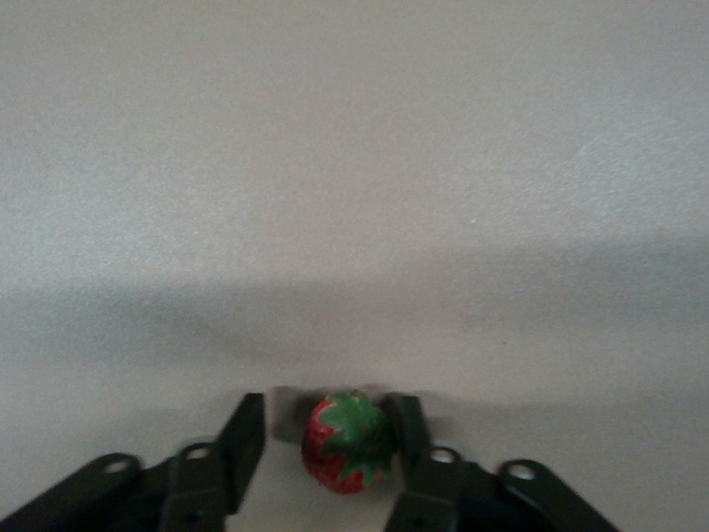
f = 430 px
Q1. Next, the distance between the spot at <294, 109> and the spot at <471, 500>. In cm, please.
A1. About 13.6 centimetres.

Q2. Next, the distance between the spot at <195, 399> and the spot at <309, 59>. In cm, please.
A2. About 13.3 centimetres.

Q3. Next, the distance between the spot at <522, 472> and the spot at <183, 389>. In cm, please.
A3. About 12.2 centimetres.

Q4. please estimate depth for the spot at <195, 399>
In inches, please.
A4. Somewhere near 6.4 inches.

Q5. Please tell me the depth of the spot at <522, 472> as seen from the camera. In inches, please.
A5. 4.2 inches, roughly.

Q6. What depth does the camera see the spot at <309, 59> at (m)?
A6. It's roughly 0.154 metres from the lens.

